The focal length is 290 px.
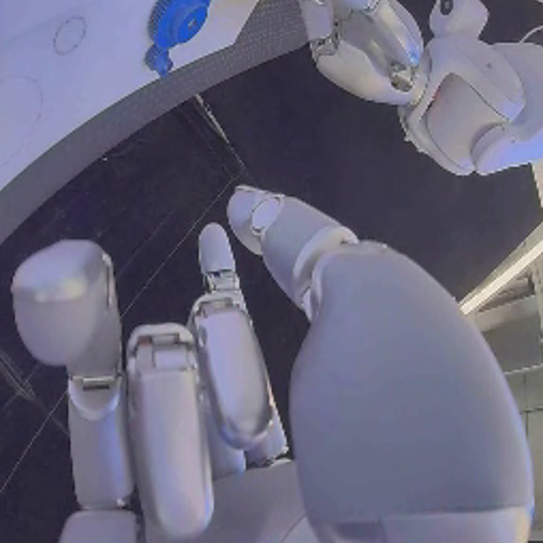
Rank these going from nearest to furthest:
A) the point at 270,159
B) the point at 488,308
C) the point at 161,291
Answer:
the point at 161,291 → the point at 270,159 → the point at 488,308

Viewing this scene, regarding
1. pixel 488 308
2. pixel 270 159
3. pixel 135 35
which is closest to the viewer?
pixel 135 35

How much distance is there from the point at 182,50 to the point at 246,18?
0.107 m

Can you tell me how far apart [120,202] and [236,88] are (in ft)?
1.627

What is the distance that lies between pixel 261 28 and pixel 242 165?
2.178 feet

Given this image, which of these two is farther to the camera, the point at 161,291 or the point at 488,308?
the point at 488,308

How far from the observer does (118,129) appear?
0.283m

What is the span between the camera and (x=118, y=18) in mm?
161

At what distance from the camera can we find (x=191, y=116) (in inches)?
35.68

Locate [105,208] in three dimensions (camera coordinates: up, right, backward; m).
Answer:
(0.143, -0.459, -0.722)

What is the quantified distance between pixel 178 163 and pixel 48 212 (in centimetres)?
41.1

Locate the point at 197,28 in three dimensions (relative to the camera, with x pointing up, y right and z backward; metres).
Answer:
(0.168, -0.066, -0.215)

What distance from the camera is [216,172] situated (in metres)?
0.967

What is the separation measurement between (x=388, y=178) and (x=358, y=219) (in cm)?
16.6

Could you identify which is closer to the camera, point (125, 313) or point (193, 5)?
point (193, 5)

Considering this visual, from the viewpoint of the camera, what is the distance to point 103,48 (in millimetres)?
172

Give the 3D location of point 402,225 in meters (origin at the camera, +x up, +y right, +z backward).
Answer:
(0.146, 0.498, -1.018)

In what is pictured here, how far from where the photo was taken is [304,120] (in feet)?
3.102

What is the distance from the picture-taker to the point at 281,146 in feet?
3.262

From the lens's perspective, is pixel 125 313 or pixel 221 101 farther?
pixel 221 101

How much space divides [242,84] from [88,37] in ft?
2.848

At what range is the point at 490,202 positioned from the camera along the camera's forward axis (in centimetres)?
90.9

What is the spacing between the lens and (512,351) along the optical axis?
6.992ft
